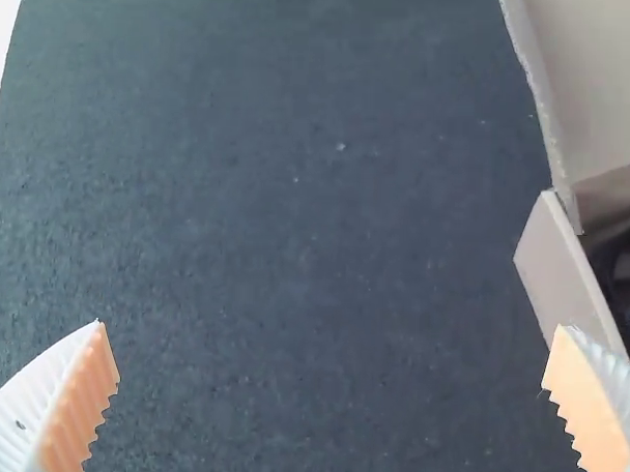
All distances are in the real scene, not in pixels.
need distance the spot at pixel (x=134, y=70) to the spot at pixel (x=380, y=224) Answer: 23.3 centimeters
From where this photo was taken, how far away is the spot at pixel (x=573, y=372)? Answer: 11.0 centimeters
Need the camera-distance difference: the spot at pixel (x=326, y=203) minus the spot at pixel (x=590, y=313). Answer: 12.6 centimeters
Camera-to-spot at pixel (x=230, y=314) range? Answer: 32.1 centimeters
